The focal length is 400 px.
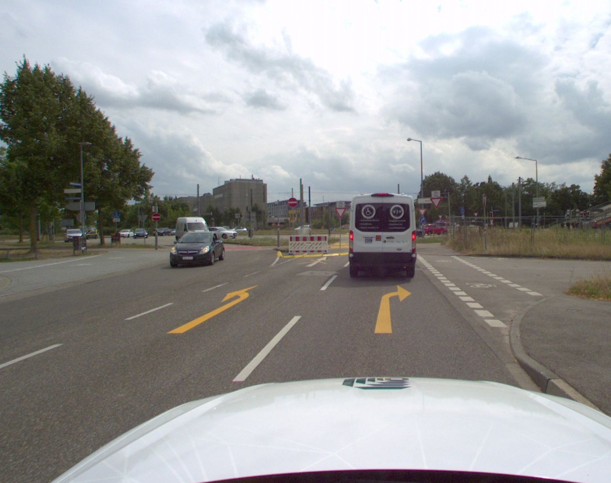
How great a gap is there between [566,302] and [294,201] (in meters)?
19.3

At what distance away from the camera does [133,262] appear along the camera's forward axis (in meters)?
21.6

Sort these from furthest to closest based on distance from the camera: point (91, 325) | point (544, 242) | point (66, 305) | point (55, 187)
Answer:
point (55, 187) → point (544, 242) → point (66, 305) → point (91, 325)

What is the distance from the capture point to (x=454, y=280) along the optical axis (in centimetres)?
1118

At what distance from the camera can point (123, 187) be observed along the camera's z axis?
40234mm

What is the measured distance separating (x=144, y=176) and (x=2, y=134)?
44.3 feet

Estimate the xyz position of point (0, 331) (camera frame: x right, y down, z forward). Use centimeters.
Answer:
(-483, 142, 758)

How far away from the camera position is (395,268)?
39.1ft

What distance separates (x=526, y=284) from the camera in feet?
33.3

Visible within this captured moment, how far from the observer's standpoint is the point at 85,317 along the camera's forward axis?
8.43 meters

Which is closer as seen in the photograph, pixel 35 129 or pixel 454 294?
pixel 454 294

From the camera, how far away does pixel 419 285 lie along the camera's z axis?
10362 millimetres

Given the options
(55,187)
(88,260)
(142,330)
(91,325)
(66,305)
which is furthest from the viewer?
(55,187)

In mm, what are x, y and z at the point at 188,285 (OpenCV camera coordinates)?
(-3067, 1189, 11930)

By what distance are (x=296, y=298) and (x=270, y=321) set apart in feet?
6.89

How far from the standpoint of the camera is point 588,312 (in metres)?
6.27

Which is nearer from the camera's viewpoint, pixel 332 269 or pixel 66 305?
pixel 66 305

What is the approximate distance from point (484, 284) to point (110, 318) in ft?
28.2

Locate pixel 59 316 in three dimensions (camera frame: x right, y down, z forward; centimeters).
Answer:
(-453, 138, 864)

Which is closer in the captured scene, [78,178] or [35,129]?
[35,129]

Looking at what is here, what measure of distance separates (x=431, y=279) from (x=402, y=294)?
2.87 meters

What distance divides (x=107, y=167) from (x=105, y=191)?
636 cm

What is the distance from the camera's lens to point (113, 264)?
20587 mm
